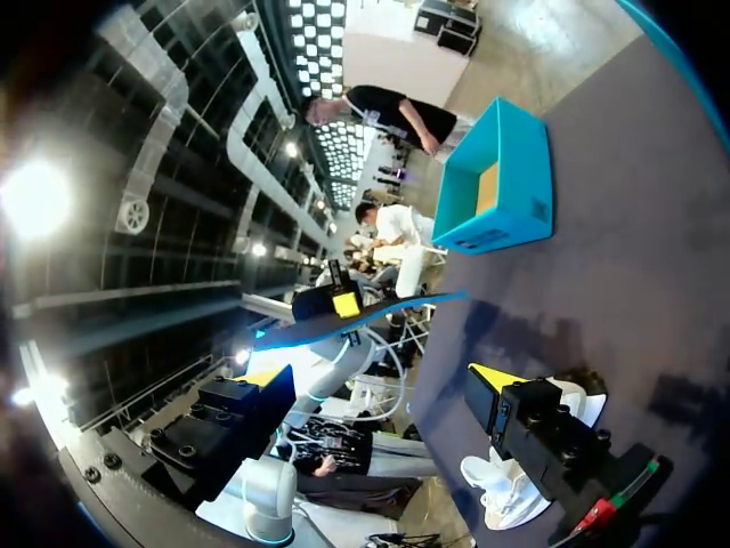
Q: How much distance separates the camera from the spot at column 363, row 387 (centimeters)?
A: 445.6
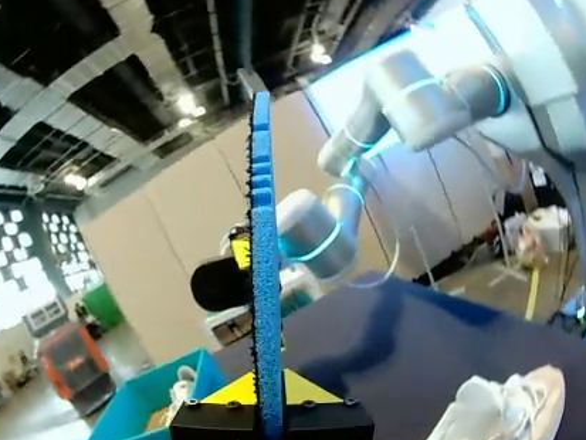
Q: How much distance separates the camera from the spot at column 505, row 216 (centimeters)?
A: 222.0
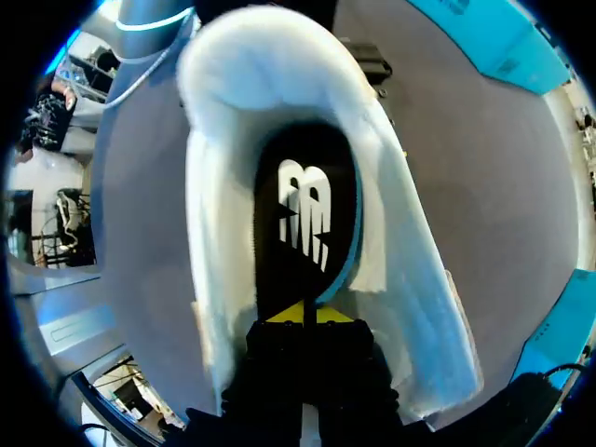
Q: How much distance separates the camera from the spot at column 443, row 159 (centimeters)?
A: 13.2
